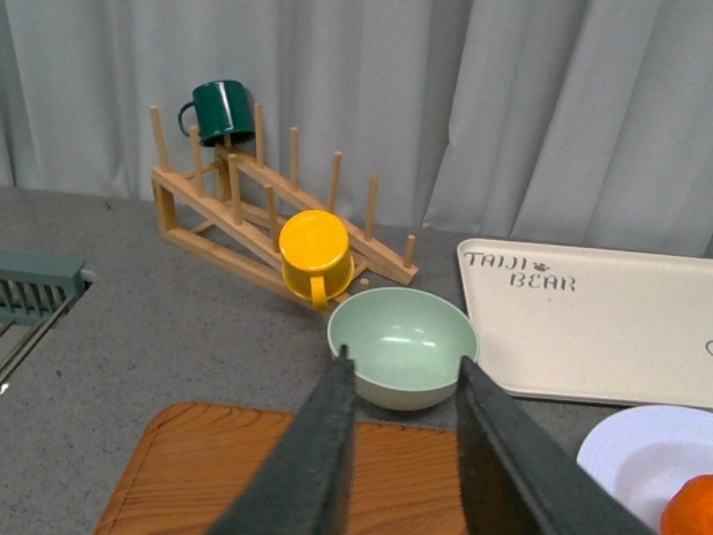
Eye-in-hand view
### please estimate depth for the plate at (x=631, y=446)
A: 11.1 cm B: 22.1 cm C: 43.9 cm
C

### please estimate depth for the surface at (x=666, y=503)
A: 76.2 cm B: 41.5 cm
B

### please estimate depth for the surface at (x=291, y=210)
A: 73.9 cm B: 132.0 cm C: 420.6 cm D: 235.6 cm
A

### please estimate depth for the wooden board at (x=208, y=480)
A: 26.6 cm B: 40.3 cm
B

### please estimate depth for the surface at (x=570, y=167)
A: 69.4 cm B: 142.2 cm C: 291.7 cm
A

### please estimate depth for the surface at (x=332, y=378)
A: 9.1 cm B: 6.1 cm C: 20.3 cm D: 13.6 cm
A

